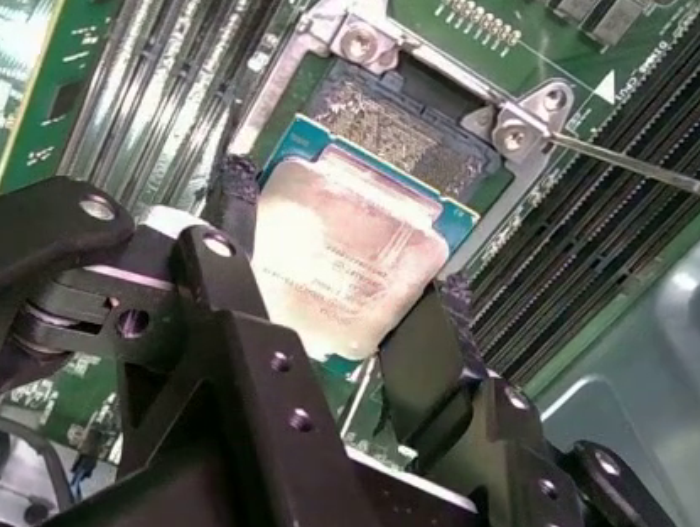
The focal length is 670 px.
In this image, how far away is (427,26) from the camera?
0.169 m

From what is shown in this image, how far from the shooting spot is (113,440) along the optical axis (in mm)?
236

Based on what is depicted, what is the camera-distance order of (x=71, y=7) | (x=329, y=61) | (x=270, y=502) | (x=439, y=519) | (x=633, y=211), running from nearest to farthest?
(x=270, y=502) < (x=439, y=519) < (x=71, y=7) < (x=329, y=61) < (x=633, y=211)

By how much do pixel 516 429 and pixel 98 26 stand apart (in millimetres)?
125

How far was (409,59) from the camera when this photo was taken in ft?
0.562

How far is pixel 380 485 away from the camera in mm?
85

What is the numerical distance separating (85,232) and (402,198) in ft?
0.228

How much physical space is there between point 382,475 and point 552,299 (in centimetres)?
13.4

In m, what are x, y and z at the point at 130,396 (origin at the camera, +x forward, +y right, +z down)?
(0.102, -0.035, 0.021)

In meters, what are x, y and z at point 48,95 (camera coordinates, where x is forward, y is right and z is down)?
(0.147, -0.068, -0.038)

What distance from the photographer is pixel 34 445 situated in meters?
0.222

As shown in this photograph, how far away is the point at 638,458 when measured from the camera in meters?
0.185

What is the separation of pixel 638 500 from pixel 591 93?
10.7cm

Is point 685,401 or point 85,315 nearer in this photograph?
point 85,315

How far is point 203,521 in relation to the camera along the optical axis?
65 mm

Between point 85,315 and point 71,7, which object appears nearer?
point 85,315

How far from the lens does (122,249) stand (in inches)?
4.09

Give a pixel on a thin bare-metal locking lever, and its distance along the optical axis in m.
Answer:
[672,181], 0.138 m
